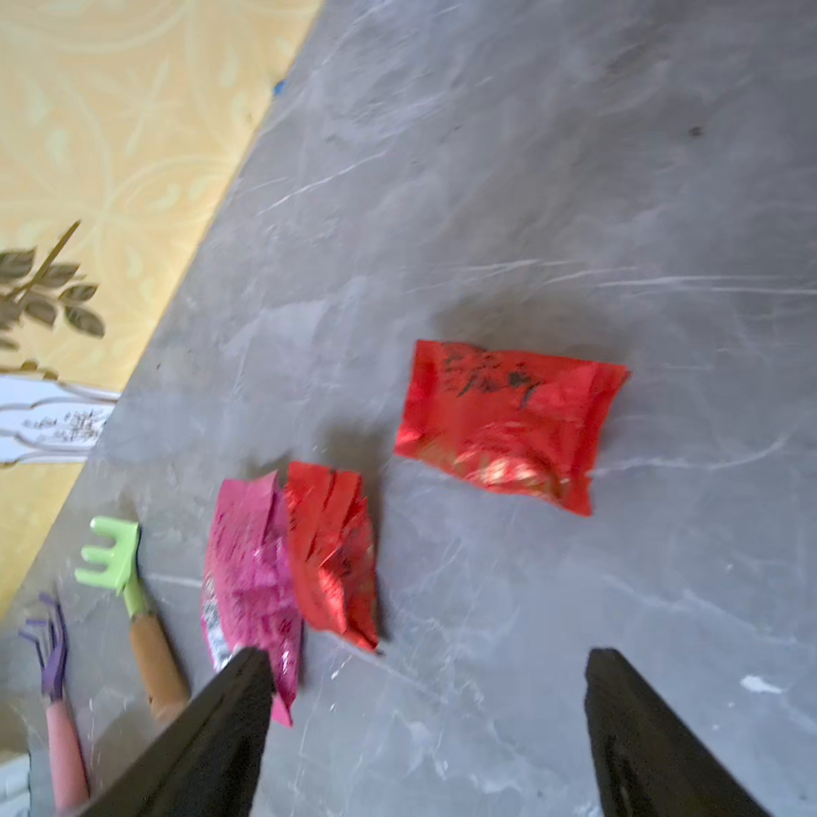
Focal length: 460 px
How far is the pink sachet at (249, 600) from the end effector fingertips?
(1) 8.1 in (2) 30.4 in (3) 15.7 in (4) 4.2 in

1

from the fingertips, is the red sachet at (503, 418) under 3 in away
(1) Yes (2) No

2

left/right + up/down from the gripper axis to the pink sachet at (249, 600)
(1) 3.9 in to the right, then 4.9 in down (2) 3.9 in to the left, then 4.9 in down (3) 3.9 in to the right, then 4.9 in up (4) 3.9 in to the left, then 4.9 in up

2

